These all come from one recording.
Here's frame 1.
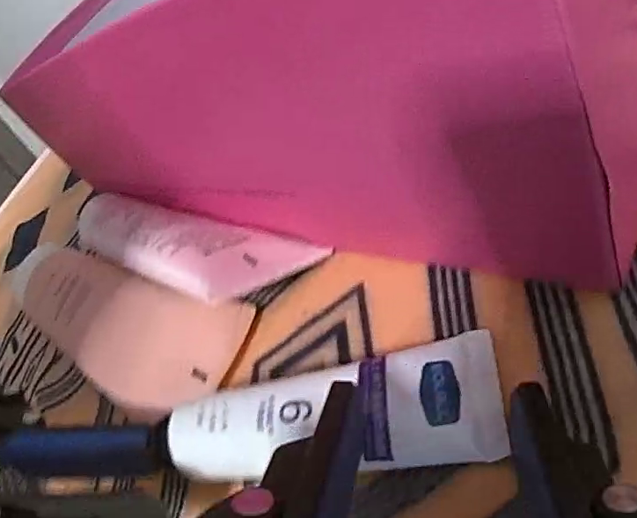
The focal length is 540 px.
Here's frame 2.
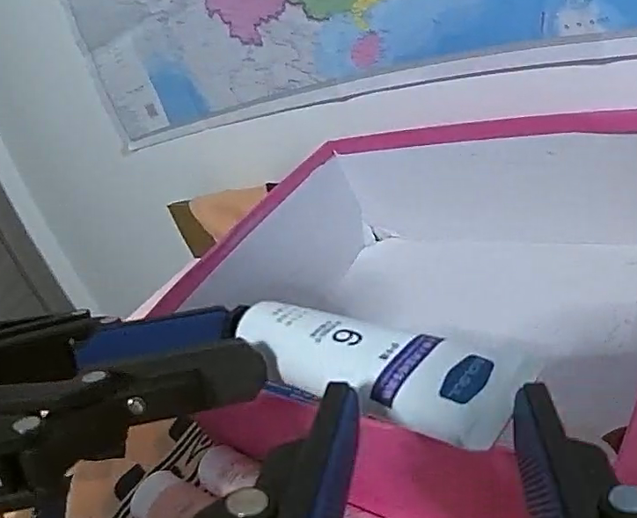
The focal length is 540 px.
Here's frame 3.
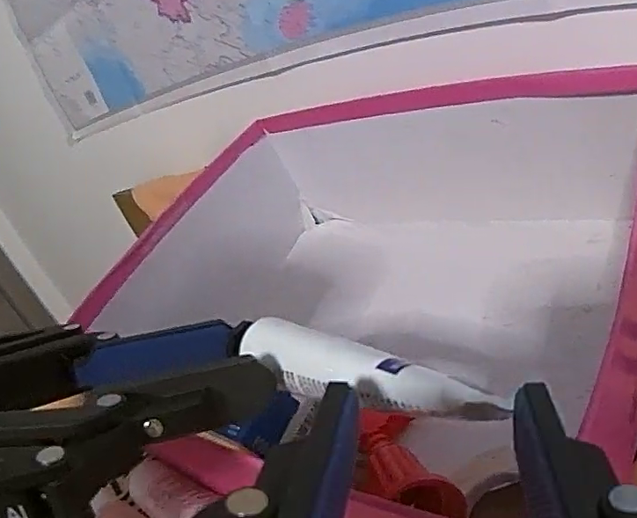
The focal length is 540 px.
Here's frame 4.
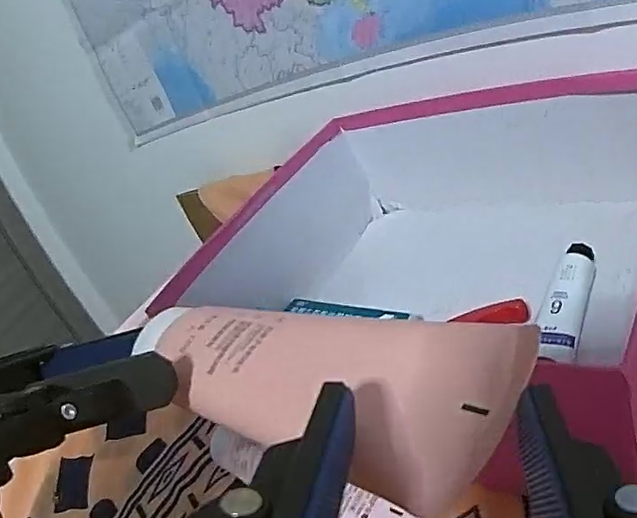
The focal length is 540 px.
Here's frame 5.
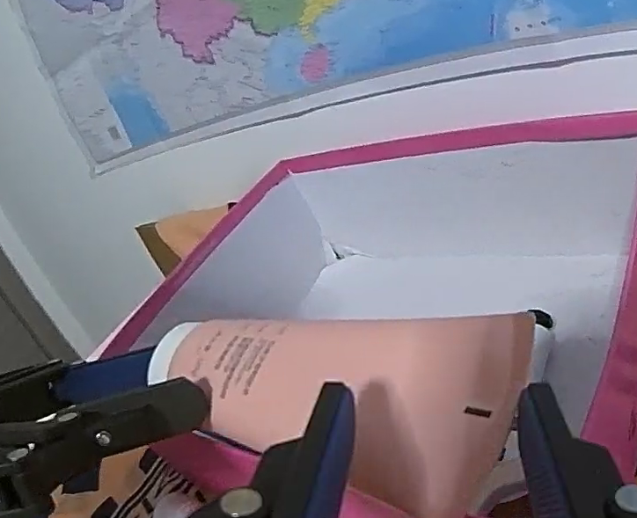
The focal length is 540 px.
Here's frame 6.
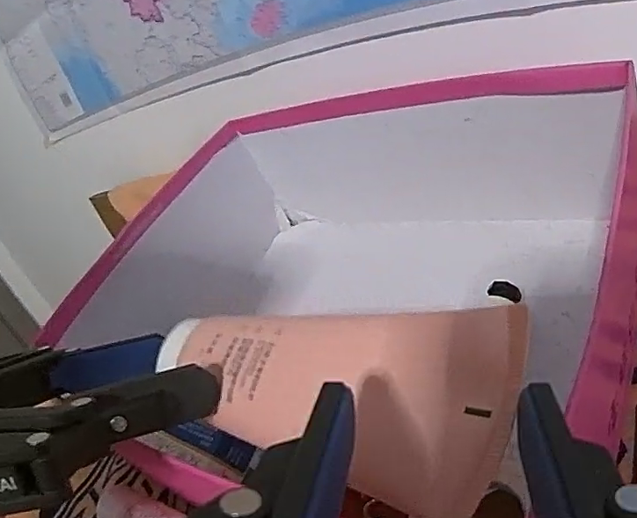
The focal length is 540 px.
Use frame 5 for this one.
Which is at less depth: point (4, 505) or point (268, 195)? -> point (4, 505)
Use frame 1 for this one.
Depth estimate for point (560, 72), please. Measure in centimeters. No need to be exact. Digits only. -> 8
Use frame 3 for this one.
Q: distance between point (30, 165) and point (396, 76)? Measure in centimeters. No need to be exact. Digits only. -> 85
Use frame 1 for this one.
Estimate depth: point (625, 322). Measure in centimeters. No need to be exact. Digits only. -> 12
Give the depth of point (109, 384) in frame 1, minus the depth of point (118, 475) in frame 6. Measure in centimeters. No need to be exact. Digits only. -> -14
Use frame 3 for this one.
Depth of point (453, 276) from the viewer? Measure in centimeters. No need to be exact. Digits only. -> 33
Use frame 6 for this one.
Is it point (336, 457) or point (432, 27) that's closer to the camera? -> point (336, 457)
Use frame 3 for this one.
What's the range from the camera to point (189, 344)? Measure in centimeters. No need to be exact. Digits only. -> 18
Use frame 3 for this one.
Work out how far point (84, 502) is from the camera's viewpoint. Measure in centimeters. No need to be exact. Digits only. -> 10
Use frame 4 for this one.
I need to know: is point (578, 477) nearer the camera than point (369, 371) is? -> yes
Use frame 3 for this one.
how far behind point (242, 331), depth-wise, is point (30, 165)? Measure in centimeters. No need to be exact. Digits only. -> 76
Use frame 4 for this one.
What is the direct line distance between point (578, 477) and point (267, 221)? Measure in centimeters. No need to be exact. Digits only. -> 35
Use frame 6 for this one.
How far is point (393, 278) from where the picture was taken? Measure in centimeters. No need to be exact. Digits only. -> 35
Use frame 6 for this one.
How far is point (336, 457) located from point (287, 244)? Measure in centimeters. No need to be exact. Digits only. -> 34
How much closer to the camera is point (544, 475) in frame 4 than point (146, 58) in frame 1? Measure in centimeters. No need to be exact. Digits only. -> 6
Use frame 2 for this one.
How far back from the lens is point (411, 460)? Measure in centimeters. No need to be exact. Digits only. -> 18
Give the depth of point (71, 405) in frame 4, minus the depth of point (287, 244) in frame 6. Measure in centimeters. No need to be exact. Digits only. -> -28
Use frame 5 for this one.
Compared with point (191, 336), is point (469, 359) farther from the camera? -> no
